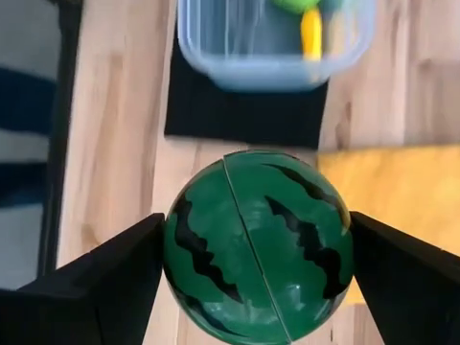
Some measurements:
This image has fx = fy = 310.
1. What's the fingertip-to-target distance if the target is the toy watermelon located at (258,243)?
1.2 inches
